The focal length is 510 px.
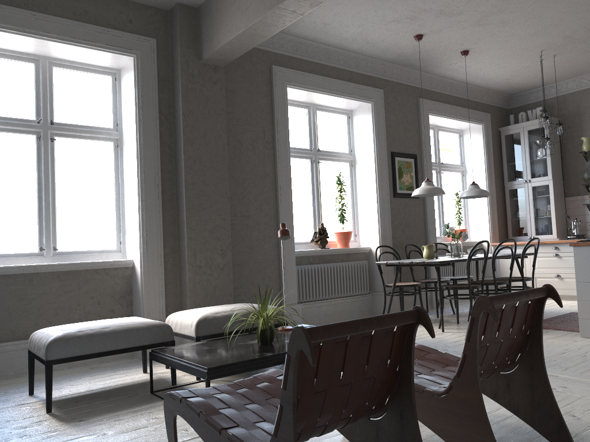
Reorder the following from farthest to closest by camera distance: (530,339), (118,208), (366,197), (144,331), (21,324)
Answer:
(366,197) > (118,208) > (21,324) > (144,331) > (530,339)

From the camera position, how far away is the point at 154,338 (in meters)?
3.53

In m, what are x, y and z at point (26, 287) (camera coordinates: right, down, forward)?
(-2.41, 0.55, 4.22)

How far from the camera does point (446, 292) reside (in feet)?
25.1

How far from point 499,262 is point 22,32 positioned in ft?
22.5

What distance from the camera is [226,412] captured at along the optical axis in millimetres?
1843

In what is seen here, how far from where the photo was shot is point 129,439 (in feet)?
8.50

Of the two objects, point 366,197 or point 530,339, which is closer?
point 530,339

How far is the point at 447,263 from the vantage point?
207 inches

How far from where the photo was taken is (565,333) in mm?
4809

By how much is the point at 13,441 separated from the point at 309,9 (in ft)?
11.3

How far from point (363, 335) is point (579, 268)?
372 cm

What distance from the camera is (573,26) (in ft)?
19.1

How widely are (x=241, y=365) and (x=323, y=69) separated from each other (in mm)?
4230

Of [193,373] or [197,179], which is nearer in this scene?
[193,373]

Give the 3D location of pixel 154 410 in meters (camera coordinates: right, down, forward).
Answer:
(-0.98, 1.13, 3.06)

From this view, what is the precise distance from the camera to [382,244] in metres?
6.56

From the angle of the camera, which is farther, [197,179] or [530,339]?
[197,179]

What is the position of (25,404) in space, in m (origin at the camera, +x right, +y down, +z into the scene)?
(-1.90, 1.20, 3.32)

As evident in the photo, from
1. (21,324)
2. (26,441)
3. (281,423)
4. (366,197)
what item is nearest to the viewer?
(281,423)

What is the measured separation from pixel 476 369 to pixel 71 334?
2546 millimetres

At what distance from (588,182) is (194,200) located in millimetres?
5906

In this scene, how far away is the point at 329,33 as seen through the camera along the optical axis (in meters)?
5.68
